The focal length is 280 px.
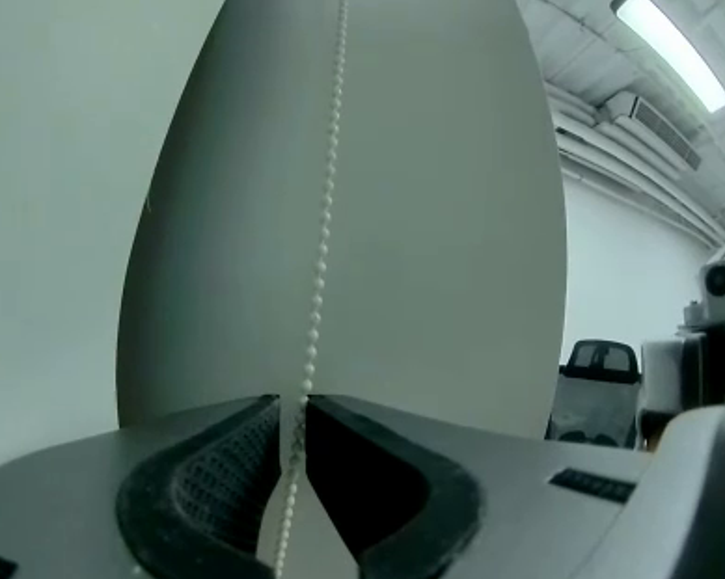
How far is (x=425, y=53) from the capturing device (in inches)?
6.47

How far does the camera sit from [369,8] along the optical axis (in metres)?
0.154

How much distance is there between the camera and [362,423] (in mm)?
83

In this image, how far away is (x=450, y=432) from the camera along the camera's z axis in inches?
3.22

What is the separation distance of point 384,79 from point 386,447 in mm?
194

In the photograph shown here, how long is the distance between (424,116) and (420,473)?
0.184 meters

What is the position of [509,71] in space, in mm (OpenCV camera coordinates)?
(125, -163, 181)

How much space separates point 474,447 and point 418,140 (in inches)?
6.31

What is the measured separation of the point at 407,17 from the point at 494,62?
0.075 m

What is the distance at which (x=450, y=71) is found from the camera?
0.169 meters

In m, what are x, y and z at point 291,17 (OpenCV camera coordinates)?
(-0.037, -0.185, 0.138)

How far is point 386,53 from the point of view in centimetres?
15.7

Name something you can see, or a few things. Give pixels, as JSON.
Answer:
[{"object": "chain", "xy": [334, 120]}]

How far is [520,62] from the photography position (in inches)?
7.22

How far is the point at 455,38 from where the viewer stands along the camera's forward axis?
0.170 metres
